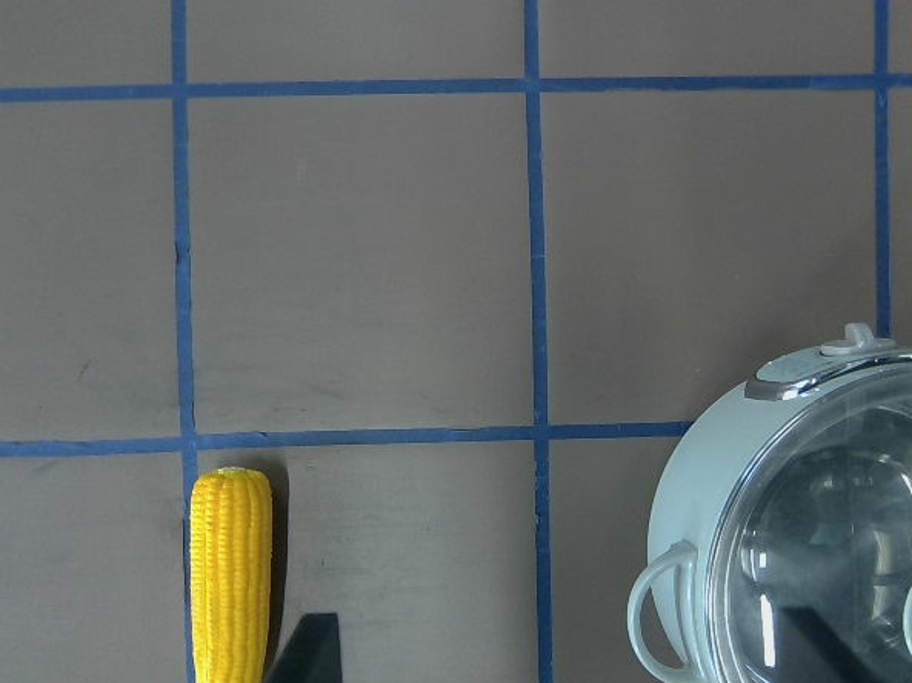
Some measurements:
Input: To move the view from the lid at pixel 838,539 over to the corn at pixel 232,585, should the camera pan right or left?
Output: Left.
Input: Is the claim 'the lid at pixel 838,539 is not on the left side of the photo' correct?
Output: Yes.
